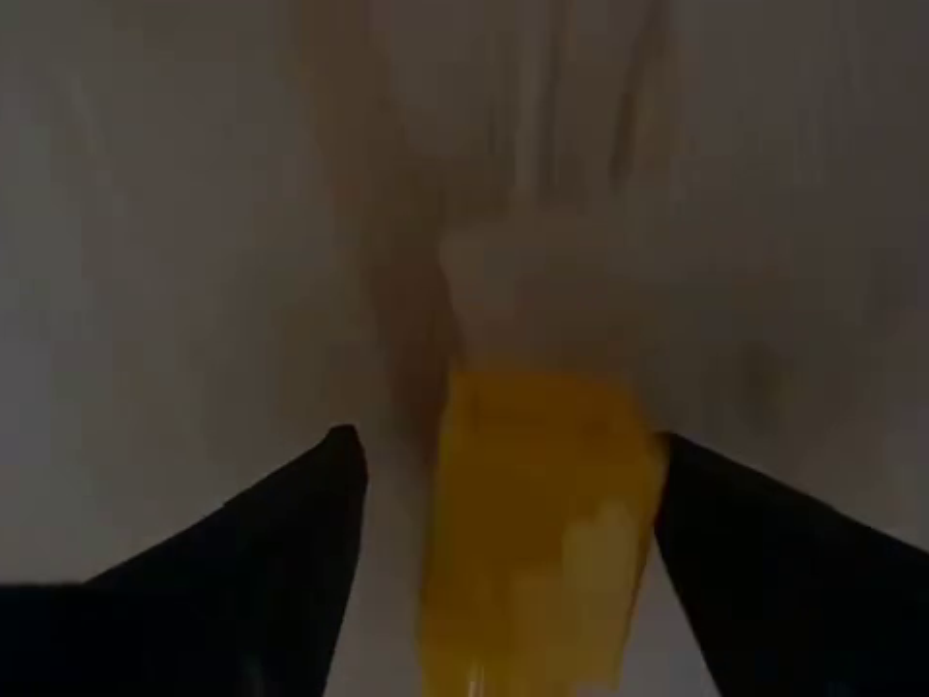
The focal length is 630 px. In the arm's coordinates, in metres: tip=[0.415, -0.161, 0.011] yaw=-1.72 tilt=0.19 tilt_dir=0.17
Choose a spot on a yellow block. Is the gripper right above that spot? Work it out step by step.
Yellow block: at (637, 483)
Spot straight below the gripper: (515, 463)
Gap right in the picture ≈ 0.016 m
Gap up in the picture ≈ 0.005 m (measured parallel to the ground, though from here the point appears below the landing spot)
Picture right, in the arm's axes = (cos(yaw), sin(yaw)) = (cos(-1.72), sin(-1.72)) = (-0.149, -0.989)
Picture up, in the arm's axes = (-sin(yaw), cos(yaw)) = (0.989, -0.149)
Move = gap right × picture right + gap up × picture up = 0.016 × (-0.149, -0.989) + 0.005 × (0.989, -0.149) = (0.003, -0.017) m
Target = tip + move = (0.415, -0.161) + (0.003, -0.017) = (0.418, -0.178) m
Distance to move = √(0.003² + (-0.017)²) = 0.017 m
Lined up (within 0.02 m)? 0.017 < 0.02, so yes
